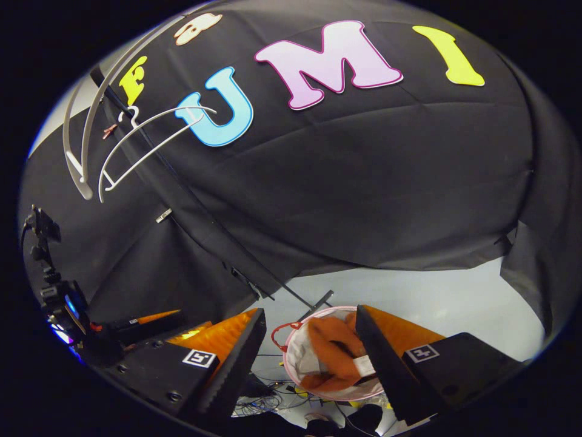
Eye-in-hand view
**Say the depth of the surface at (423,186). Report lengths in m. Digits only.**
0.522

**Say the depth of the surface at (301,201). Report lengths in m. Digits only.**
0.735

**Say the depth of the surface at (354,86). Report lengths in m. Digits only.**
0.377

